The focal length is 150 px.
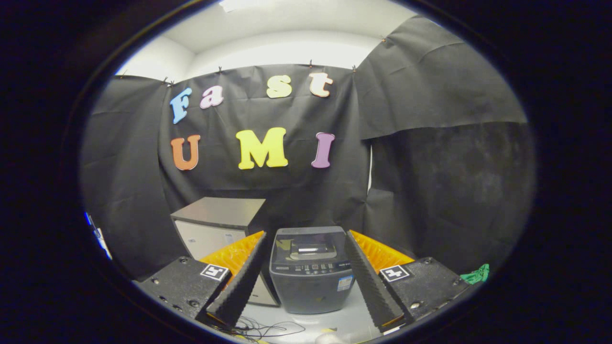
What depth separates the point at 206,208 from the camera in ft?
1.859

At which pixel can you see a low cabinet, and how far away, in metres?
(215, 224), 0.445 metres

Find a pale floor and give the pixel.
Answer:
(334, 320)

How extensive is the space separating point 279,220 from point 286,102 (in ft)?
3.454

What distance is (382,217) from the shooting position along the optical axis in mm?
955

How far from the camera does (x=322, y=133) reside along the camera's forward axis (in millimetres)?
1100

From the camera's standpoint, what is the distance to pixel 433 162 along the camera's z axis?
522mm

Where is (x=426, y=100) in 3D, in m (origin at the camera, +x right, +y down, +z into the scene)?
(0.450, -0.328, 0.391)

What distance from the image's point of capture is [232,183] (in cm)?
103.5

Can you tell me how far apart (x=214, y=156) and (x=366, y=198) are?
119.0cm

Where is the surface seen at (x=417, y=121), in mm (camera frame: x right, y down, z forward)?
(441, -247, 484)

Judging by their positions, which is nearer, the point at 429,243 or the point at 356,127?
the point at 429,243

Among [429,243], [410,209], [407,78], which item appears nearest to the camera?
[407,78]

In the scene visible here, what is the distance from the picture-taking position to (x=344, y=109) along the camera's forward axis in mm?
1082

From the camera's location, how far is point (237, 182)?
1.042 meters

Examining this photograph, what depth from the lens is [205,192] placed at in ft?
3.285

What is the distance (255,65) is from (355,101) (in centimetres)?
92.3

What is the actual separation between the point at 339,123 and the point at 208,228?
44.04 inches

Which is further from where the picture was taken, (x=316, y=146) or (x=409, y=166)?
(x=316, y=146)

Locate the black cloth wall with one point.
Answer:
(449,191)
